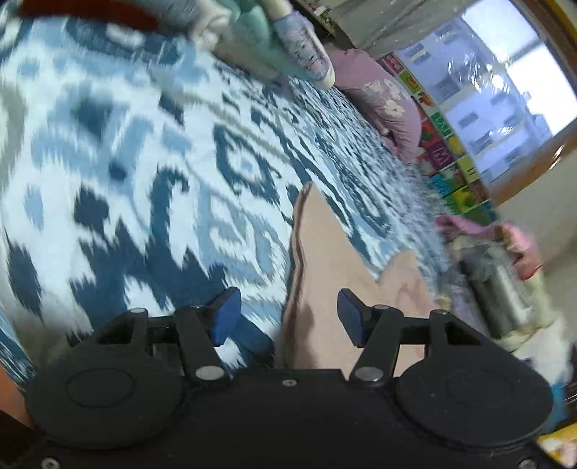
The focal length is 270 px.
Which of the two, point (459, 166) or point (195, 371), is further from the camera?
point (459, 166)

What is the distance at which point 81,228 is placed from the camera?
10.5cm

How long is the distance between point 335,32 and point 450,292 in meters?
1.741

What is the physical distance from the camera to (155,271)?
0.127 metres

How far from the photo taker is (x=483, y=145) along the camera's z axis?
4.717 feet

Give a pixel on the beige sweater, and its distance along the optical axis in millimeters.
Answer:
[325, 260], 225 millimeters

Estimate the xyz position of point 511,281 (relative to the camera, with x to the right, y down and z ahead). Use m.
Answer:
(0.526, 0.115, 0.471)

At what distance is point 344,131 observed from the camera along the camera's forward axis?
0.658 metres

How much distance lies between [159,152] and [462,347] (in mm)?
195

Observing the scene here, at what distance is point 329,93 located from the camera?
0.882 m

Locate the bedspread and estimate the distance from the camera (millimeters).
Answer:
(144,173), 148 millimeters

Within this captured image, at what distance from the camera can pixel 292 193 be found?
0.868 feet

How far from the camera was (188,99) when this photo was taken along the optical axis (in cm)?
21.4

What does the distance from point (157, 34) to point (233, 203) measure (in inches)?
9.65

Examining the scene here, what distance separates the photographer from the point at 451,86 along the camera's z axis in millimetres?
1364

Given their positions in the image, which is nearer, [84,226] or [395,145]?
[84,226]

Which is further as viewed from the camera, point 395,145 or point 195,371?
point 395,145

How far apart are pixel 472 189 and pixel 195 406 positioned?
1946 mm

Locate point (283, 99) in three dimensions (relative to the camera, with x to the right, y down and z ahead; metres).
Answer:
(-0.011, -0.235, 0.432)
